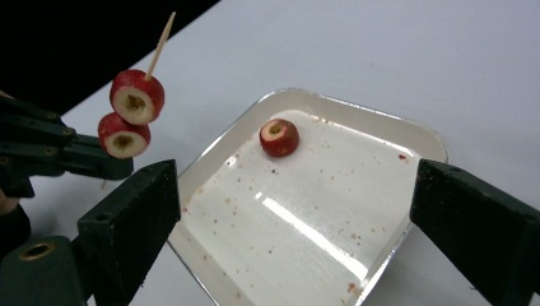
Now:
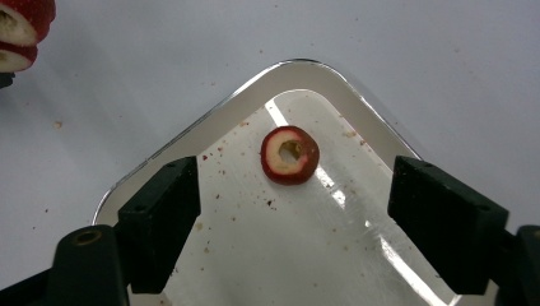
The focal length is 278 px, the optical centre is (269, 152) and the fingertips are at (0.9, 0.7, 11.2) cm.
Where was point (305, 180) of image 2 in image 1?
[293, 150]
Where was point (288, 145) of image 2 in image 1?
[274, 128]
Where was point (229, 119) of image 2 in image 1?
[240, 137]
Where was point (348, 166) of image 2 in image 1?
[320, 135]
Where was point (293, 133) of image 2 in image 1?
[276, 121]
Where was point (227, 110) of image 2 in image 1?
[237, 130]
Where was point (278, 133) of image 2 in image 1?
[268, 124]
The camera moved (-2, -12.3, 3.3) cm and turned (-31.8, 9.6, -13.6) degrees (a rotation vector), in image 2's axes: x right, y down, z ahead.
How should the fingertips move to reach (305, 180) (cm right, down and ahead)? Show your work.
In image 1: (293, 150)
Lens distortion: small
Without the rotation = (293, 150) rotated by (31.8, -9.6, 13.6) degrees = (266, -21)
Disparity in y = -21 − 180 = -201 px
Pixels from centre = -21 − 152 = -173 px
Depth = (focal length × move down − pixels from centre × move ahead) ÷ disparity = (278 × (-12.3) − (-173) × 3.3) ÷ (-201) = (-3419.4 − (-570.9)) ÷ (-201) = -2848.5 ÷ (-201) = 14.2 cm
Right of the camera = (x − centre x) × depth ÷ focal length = (305 − 269) × 14.2 ÷ 278 = 1.8 cm
Down from the camera = (y − centre y) × depth ÷ focal length = (180 − 152) × 14.2 ÷ 278 = 1.4 cm
From the fingertips = (right, down, depth) − fingertips = (1.8, 1.4, 14.2) − (0.9, 0.7, 11.2) = (0.9, 0.7, 3.0) cm
Would the fingertips close on that exact spot? no
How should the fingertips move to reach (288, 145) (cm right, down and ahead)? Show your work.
In image 1: (274, 128)
Lens distortion: small
Without the rotation = (274, 128) rotated by (31.8, -9.6, 13.6) degrees = (251, -59)
Disparity in y = -59 − 145 = -204 px
Pixels from centre = -59 − 152 = -211 px
Depth = (focal length × move down − pixels from centre × move ahead) ÷ disparity = (278 × (-12.3) − (-211) × 3.3) ÷ (-204) = (-3419.4 − (-696.3)) ÷ (-204) = -2723.1 ÷ (-204) = 13.3 cm
Right of the camera = (x − centre x) × depth ÷ focal length = (288 − 269) × 13.3 ÷ 278 = 0.9 cm
Down from the camera = (y − centre y) × depth ÷ focal length = (145 − 152) × 13.3 ÷ 278 = -0.3 cm
From the fingertips = (right, down, depth) − fingertips = (0.9, -0.3, 13.3) − (0.9, 0.7, 11.2) = (0.0, -1.0, 2.1) cm
Would the fingertips close on that exact spot? no
